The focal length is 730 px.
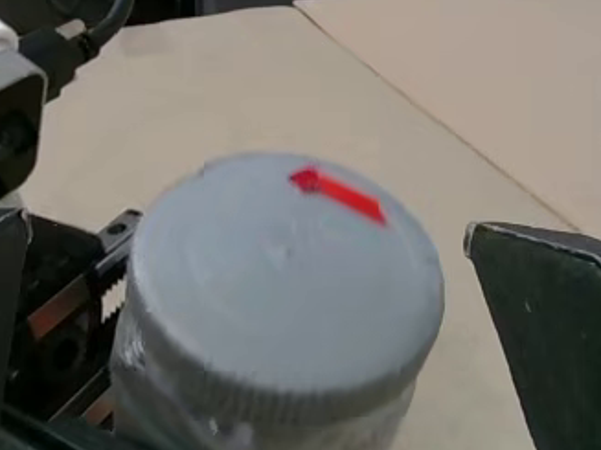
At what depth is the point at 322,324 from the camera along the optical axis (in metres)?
0.110

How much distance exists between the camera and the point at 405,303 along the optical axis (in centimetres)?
11.6

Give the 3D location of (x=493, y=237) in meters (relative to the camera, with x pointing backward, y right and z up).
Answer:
(-0.103, 0.026, -0.001)

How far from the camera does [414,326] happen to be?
4.51 inches

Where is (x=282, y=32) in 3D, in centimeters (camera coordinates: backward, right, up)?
(-68.4, -1.8, 18.4)

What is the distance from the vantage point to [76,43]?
0.184 meters

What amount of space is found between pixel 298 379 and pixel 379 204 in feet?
0.119

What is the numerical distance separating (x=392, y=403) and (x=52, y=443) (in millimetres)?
62

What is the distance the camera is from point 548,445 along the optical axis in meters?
0.093

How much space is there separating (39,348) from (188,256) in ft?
0.270

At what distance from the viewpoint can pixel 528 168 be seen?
477 millimetres

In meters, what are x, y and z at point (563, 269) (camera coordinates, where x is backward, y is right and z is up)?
(-0.087, 0.029, -0.005)

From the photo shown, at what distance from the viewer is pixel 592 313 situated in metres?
0.082

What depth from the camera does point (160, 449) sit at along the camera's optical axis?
0.404ft

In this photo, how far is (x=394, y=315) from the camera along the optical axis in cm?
11.4

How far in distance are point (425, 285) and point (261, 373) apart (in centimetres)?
3.1
